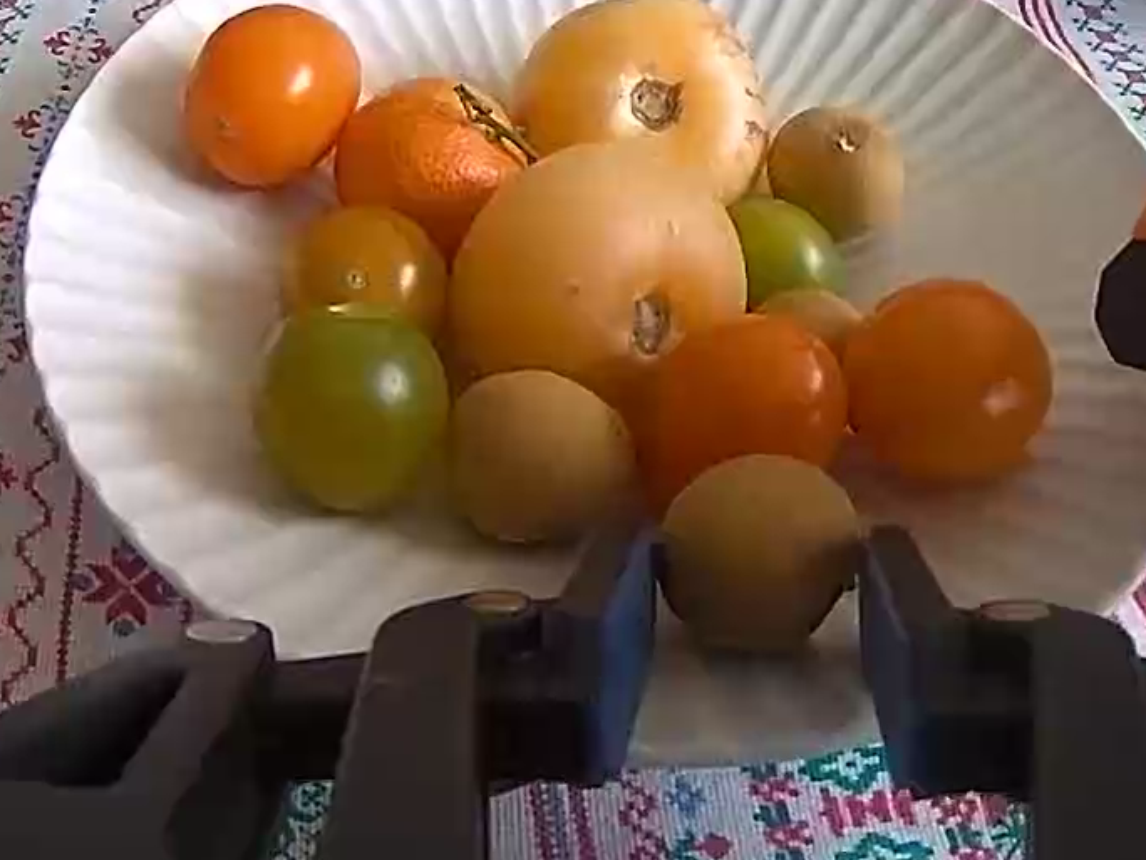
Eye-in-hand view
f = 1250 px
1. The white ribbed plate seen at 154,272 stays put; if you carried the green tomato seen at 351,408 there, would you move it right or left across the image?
left
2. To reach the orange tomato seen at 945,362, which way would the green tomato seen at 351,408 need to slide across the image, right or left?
right
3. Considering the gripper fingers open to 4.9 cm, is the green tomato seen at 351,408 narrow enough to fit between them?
yes
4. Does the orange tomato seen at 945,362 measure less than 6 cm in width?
yes
